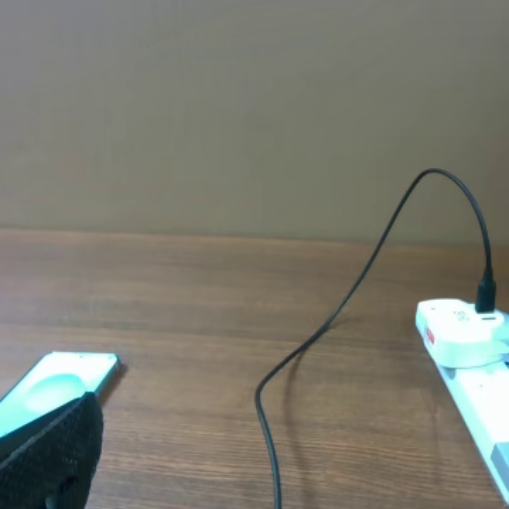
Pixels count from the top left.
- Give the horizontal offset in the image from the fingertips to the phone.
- left by 20.9cm
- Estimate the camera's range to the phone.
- 37.1cm
